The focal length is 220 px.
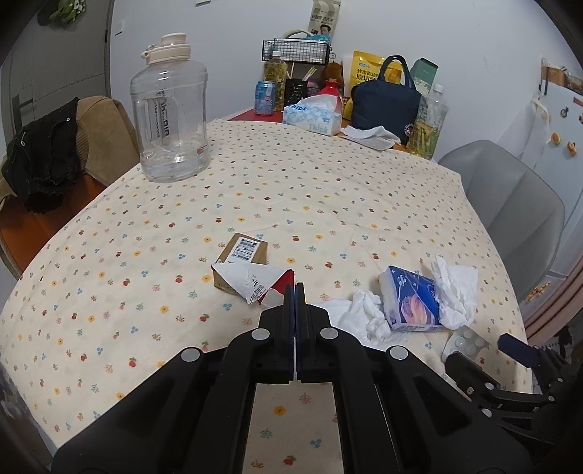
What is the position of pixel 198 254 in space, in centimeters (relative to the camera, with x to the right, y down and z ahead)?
(-9.0, 2.0, 20.4)

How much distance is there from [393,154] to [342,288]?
43.1 centimetres

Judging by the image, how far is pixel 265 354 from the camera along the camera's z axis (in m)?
0.07

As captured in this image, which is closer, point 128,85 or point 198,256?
point 198,256

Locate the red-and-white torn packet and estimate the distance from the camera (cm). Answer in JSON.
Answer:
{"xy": [255, 283], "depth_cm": 15.0}

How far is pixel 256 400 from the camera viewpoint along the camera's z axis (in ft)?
0.38

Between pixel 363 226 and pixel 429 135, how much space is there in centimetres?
45.2

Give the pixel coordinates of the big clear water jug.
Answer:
(169, 120)

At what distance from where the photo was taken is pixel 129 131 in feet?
1.31

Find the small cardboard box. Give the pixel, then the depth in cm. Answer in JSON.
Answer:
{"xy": [242, 255], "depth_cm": 17.4}

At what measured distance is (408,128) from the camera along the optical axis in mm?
557

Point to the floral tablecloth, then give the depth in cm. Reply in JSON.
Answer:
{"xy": [146, 263], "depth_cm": 18.6}

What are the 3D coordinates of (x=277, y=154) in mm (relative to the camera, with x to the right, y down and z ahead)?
(-25, -145, 395)

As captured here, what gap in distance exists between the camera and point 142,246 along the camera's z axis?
7.93 inches

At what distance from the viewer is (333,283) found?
0.20 meters

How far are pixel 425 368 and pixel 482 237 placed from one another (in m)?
0.37

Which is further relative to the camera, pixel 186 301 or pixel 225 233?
pixel 225 233

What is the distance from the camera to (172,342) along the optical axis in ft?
0.45

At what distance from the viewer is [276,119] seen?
2.001ft

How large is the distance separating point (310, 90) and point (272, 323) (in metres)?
0.88
